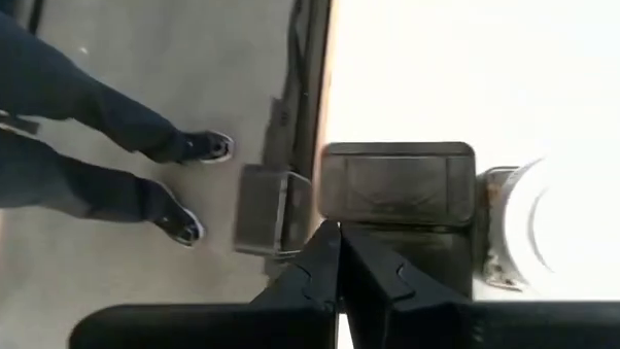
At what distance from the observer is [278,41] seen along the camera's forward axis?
1126 mm

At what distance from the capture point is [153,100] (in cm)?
121.8

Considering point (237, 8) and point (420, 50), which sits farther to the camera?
point (237, 8)

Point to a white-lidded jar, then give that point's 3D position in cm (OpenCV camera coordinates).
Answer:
[530, 228], at (5.6, 1.4, 8.4)

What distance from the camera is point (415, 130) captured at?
205 mm

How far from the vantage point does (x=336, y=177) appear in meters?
0.122

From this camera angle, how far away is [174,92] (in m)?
1.197

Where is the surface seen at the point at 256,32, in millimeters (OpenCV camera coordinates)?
(-184, -491, 1150)

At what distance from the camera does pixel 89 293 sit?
1195mm

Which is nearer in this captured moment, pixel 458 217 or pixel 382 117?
pixel 458 217

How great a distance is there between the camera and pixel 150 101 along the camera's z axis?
122.1 centimetres

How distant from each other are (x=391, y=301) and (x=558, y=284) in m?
0.053

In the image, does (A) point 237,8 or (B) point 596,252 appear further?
(A) point 237,8

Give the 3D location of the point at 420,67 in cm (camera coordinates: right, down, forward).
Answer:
(7.0, -6.8, 21.0)

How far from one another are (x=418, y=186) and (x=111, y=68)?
148.3cm

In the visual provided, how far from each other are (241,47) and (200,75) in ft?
0.581

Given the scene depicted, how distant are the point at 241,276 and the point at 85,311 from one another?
0.634 meters

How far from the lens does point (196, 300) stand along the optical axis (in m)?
1.089

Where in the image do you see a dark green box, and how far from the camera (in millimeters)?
(397, 186), 114 millimeters
